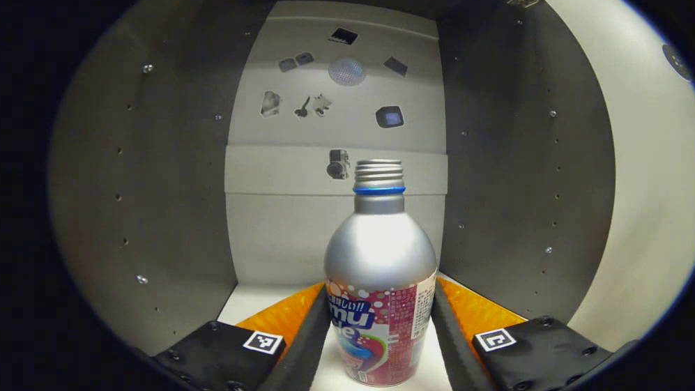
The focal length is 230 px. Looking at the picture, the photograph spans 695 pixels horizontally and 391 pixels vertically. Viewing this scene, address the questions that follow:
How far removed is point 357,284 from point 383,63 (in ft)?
1.31

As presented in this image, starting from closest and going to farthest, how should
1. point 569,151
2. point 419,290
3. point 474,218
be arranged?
point 419,290
point 569,151
point 474,218

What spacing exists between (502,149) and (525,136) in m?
0.04

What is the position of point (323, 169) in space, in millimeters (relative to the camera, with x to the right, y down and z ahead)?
(-37, -44, 327)

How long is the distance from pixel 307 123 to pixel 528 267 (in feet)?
1.24

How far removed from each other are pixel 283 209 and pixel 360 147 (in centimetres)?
15.7

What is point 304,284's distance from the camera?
33.4 centimetres

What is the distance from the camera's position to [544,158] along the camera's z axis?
166 millimetres

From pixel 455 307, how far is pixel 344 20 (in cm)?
51.2

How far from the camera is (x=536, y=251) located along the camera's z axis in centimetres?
17.5

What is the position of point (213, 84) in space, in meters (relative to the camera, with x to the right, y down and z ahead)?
(-0.173, -0.148, 0.206)

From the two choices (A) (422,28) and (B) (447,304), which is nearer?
(B) (447,304)

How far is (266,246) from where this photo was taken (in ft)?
1.05

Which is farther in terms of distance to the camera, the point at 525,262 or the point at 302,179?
the point at 302,179

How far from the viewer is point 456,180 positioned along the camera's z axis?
331mm

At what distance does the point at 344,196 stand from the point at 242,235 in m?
0.17

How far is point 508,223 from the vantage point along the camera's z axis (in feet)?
0.73

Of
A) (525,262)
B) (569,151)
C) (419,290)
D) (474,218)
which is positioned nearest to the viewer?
(419,290)

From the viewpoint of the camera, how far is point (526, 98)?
0.575 ft

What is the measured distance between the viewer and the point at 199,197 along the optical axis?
0.724ft

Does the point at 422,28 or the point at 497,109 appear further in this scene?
the point at 422,28

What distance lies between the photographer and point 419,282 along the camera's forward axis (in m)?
0.10

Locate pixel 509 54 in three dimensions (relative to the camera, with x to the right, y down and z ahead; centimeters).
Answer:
(20.8, -21.2, 17.7)
